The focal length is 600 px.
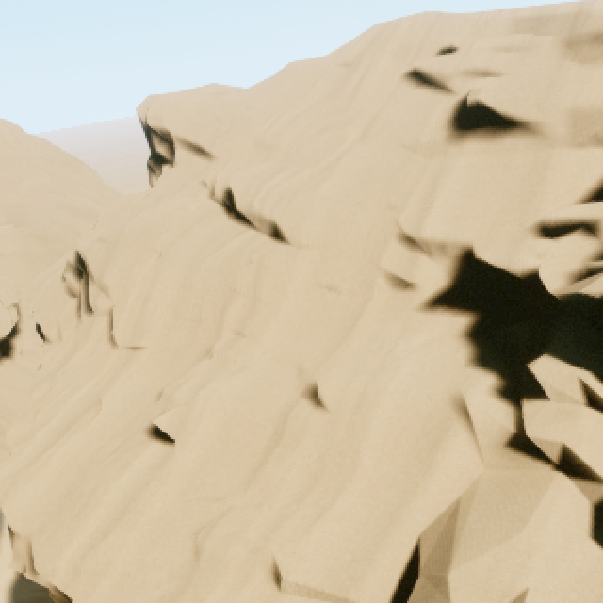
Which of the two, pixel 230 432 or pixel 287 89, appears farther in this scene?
pixel 287 89

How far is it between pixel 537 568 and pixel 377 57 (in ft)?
30.2

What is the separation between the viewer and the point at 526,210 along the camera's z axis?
23.8 feet

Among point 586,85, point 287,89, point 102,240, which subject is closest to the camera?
point 586,85

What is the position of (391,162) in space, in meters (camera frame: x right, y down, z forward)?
(1.22, -1.97, 8.91)

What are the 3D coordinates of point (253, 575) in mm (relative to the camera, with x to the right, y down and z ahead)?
(-458, 2495, 5427)

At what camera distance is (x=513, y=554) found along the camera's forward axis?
4453 millimetres

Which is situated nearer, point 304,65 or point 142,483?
point 142,483

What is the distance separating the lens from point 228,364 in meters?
7.94

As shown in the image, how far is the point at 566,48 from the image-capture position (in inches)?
316

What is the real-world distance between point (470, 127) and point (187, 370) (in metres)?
4.98

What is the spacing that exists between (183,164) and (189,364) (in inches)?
207

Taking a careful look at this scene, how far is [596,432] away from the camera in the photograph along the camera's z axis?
516 centimetres

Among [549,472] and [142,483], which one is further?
[142,483]

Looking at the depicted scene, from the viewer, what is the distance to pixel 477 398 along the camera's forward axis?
19.5ft

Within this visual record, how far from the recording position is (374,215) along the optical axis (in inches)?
331

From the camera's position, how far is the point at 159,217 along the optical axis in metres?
10.0

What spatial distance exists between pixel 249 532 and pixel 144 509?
1361mm

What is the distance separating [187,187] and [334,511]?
7.19 meters

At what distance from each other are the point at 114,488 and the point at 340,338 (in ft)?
10.8

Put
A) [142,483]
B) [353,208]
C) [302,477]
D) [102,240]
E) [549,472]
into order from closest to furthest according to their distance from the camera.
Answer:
[549,472]
[302,477]
[142,483]
[353,208]
[102,240]

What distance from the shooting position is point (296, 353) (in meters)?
7.70

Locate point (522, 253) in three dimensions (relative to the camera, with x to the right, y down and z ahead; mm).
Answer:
(2238, -492, 6630)
